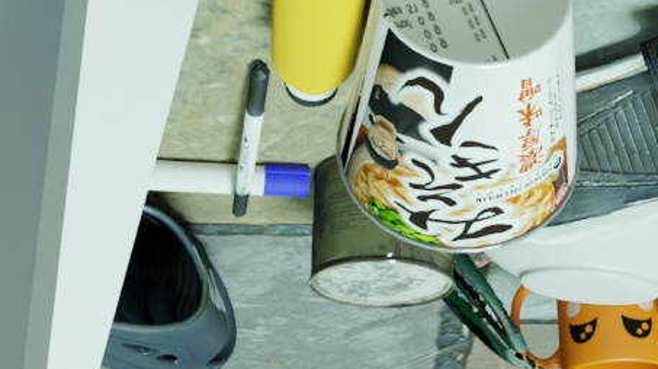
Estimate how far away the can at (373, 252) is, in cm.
83.6
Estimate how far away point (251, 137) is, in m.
0.764
